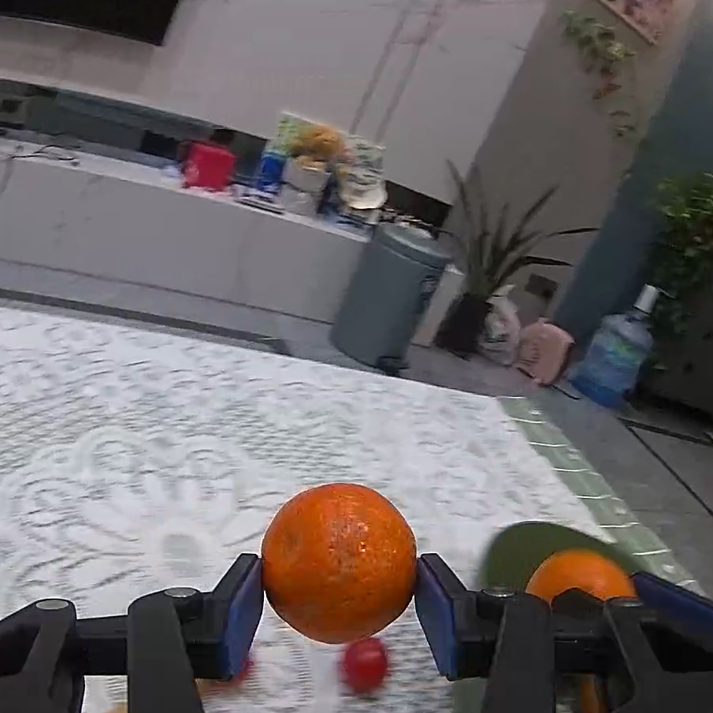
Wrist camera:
- Relative to the green bowl at <514, 555>, tell me if the larger orange at <339, 551> is right or left in the image.
- Left
- Would a 70 mm gap between the fingers be too small for the larger orange at <339, 551>?
- Nope
- Compared with the larger orange at <339, 551>, is the green bowl at <514, 555> farther from the camera or closer to it?
- Farther
